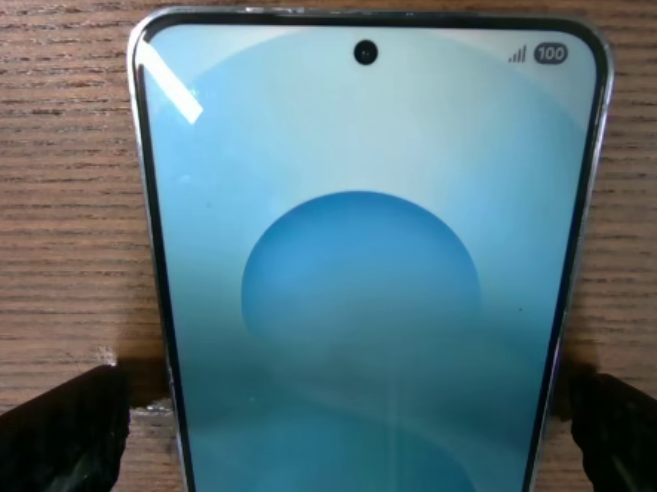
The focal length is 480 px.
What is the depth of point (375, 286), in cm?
8.3
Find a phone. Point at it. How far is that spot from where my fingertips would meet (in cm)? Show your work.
Where the fingertips would meet: at (355, 396), depth ≈ 9.5 cm
Phone: at (370, 141), depth ≈ 7.5 cm
Forward = object depth - fingertip depth = 7.5 - 9.5 = -2.0 cm
Right of the fingertips ≈ 0.3 cm
Down from the fingertips ≈ -4.7 cm
Straight-line distance = sqrt(forward^2 + right^2 + down^2) = sqrt((-2.0)^2 + 0.3^2 + (-4.7)^2) = 5.1 cm
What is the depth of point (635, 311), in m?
0.09
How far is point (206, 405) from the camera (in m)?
0.09
